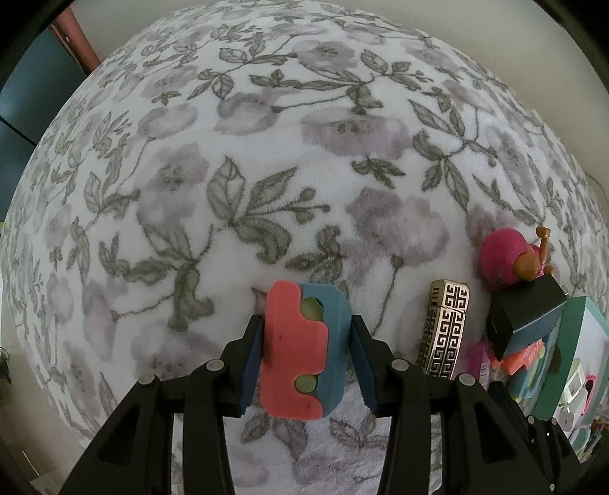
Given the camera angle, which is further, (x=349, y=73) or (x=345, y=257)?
(x=349, y=73)

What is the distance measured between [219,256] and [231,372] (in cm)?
7.2

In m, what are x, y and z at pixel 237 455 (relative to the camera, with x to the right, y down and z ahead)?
(-0.042, 0.124, 0.107)

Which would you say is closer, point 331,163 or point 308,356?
point 308,356

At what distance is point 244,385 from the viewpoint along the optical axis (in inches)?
2.82

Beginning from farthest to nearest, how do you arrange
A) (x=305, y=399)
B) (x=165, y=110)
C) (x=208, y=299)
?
1. (x=165, y=110)
2. (x=208, y=299)
3. (x=305, y=399)

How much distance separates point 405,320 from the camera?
0.399 ft

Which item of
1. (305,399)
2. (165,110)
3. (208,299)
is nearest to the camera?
(305,399)

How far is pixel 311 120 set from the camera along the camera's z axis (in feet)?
0.47

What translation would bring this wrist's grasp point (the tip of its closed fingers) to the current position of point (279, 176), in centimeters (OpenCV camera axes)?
(-1.4, -8.6, 0.5)

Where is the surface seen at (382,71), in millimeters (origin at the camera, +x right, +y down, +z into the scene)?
(73, -176, 155)

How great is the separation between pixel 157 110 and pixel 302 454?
297 mm

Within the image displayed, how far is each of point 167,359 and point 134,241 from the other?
8.2 centimetres

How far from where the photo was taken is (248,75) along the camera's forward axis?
0.15m

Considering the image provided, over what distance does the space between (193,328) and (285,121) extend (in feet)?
0.48

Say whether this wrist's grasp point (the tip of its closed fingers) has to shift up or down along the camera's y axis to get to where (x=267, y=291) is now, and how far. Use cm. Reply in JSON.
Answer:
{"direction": "up", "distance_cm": 1.9}

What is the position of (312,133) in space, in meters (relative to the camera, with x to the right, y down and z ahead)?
(0.006, -0.086, 0.140)

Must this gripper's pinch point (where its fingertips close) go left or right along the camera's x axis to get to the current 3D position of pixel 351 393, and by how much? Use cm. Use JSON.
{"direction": "right", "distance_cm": 2.7}

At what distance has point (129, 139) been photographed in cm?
14.8

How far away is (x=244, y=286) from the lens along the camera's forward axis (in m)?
0.12

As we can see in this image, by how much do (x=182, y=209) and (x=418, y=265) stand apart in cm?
14.9

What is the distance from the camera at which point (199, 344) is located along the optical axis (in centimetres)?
12.0

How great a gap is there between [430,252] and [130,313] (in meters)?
0.20

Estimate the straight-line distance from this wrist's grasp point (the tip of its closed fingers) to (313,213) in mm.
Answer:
63

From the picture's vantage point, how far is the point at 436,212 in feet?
0.43

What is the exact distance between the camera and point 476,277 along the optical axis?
12.4 centimetres

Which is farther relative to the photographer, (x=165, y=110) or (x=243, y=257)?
(x=165, y=110)
